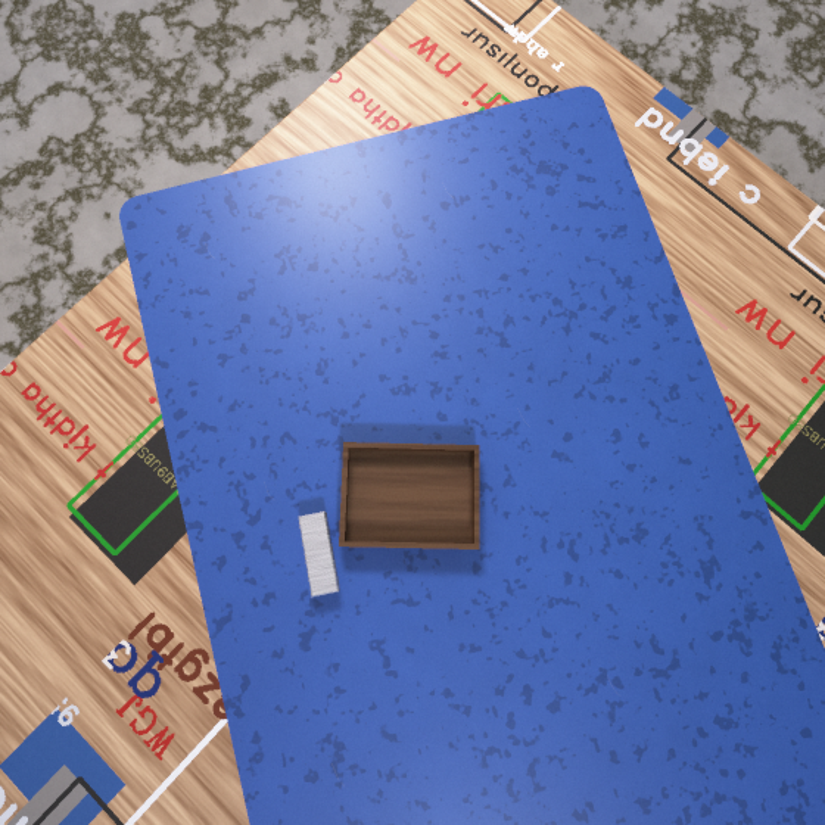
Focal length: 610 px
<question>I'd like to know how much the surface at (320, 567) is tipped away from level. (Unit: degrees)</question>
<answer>~0 deg.</answer>
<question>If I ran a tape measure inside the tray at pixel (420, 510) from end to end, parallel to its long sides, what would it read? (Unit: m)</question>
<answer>~0.08 m.</answer>
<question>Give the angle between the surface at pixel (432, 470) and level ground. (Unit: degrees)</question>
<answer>~0 deg.</answer>
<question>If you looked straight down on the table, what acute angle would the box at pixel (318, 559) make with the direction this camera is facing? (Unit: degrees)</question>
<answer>~16 deg.</answer>
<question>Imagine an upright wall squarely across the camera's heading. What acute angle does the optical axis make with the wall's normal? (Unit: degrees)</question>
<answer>~78 deg.</answer>
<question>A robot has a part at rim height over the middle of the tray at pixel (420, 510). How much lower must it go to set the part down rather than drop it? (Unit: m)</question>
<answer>~0.01 m.</answer>
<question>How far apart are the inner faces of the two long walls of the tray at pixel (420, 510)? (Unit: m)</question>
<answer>~0.06 m.</answer>
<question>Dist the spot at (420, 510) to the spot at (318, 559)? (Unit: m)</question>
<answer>~0.07 m.</answer>
